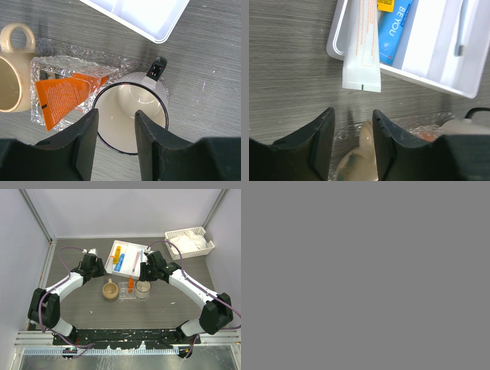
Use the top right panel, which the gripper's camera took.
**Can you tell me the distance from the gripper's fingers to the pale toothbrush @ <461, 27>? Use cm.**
29.3 cm.

